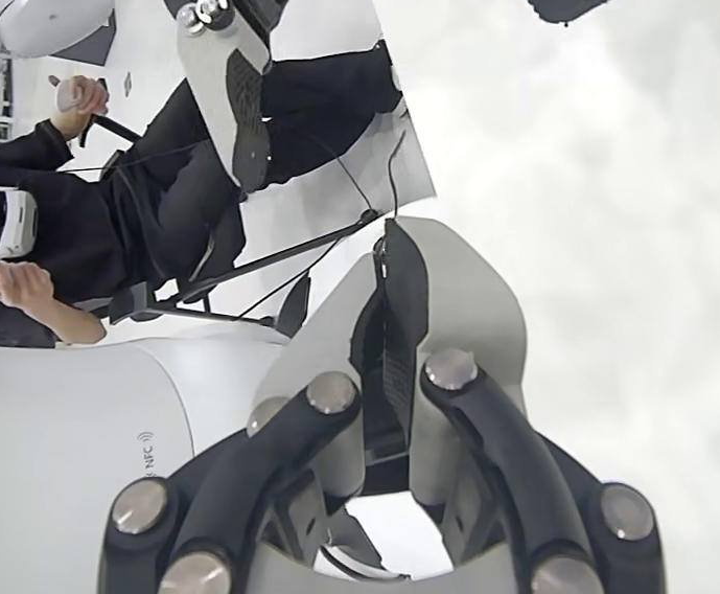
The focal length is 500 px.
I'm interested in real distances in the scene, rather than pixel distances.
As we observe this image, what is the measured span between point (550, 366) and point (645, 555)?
0.933 ft

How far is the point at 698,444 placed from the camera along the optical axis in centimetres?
26.8

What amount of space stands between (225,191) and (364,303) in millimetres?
970

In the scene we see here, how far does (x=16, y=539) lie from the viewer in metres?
0.340

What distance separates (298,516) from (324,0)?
1.423 m

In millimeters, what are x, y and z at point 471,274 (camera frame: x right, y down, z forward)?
(22, -4, 100)

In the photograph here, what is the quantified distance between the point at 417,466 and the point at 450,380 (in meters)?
0.016

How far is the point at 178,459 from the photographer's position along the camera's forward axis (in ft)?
1.396

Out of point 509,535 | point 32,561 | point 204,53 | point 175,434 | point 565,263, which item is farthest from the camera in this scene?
point 175,434

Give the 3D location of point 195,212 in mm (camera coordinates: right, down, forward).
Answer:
(-330, -162, 1025)

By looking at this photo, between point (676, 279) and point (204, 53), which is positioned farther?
point (676, 279)

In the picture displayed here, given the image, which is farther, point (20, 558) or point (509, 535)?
point (20, 558)

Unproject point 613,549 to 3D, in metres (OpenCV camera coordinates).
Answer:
(0.032, 0.032, 0.065)

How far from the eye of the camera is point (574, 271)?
12.27 inches

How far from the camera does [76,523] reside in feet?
1.221

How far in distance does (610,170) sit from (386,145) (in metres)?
0.912

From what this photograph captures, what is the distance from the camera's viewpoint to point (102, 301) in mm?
1103

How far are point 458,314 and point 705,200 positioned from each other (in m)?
0.230

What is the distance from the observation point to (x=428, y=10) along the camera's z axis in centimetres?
36.9

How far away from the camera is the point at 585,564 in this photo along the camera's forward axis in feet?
0.199

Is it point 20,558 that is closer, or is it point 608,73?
point 608,73

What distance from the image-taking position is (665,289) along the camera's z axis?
27.0 centimetres

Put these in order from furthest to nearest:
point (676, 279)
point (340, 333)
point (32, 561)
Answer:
point (32, 561) → point (676, 279) → point (340, 333)
